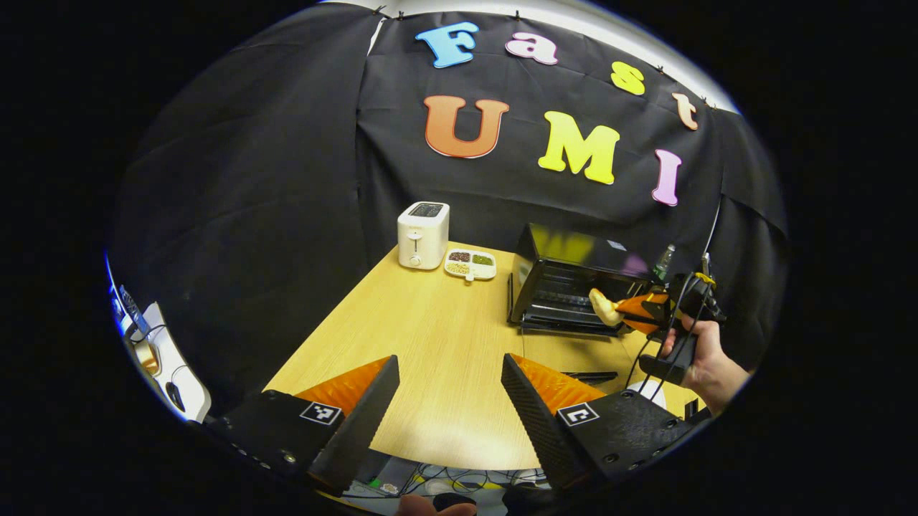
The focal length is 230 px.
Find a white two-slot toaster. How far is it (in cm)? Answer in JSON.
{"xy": [422, 224], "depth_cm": 54.3}
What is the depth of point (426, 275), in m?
0.60
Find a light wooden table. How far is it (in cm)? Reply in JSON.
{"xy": [422, 359], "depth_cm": 37.4}
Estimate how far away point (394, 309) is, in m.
0.48
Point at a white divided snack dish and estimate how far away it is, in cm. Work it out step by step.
Pixel: (471, 262)
Endpoints: (444, 263), (496, 268)
Size in the image = √((496 − 444)² + (268 − 263)²) = 52 px
Actual size ≈ 15.1 cm
Depth = focal length × actual size / size in the image = 230 × 15.1 / 52 = 66.8 cm
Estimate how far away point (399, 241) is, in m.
0.59
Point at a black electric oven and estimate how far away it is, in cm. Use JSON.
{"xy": [574, 287], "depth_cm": 52.9}
